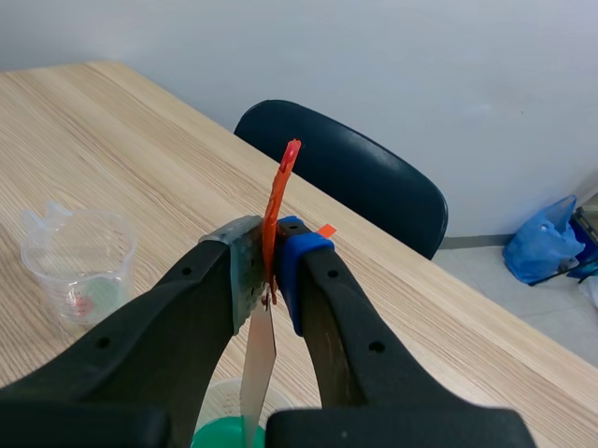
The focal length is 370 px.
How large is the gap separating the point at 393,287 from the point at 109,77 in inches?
27.92

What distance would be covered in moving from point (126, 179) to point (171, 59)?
1.472ft

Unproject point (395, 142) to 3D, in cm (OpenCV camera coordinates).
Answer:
(30.0, -26.2, 120.4)

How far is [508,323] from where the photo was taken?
1.658 feet

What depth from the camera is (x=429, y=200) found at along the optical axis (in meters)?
0.587

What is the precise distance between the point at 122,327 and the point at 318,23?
95.9 centimetres

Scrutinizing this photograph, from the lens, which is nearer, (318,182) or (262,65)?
(318,182)

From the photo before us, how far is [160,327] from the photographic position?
0.233ft

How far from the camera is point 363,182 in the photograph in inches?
25.31

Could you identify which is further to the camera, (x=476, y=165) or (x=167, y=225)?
(x=476, y=165)

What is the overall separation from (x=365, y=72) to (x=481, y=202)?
34.42 inches

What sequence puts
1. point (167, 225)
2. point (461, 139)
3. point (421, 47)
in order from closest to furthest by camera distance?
point (167, 225) → point (421, 47) → point (461, 139)

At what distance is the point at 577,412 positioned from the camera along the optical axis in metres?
0.429

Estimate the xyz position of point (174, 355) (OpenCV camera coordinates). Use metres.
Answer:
(-0.028, 0.028, 0.077)

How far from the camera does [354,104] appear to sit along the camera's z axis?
1.065 m

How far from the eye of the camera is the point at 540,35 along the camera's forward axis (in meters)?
1.055

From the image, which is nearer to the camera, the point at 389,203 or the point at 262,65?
the point at 389,203

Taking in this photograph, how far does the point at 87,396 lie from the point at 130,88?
0.828m

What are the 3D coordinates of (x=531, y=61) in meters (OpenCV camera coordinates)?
(0.697, -0.495, 1.110)

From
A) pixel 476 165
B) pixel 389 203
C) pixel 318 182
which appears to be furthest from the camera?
pixel 476 165

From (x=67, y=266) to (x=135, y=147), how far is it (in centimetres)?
26.7

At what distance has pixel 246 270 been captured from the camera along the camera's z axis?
11.1cm

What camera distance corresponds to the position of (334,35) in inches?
35.87
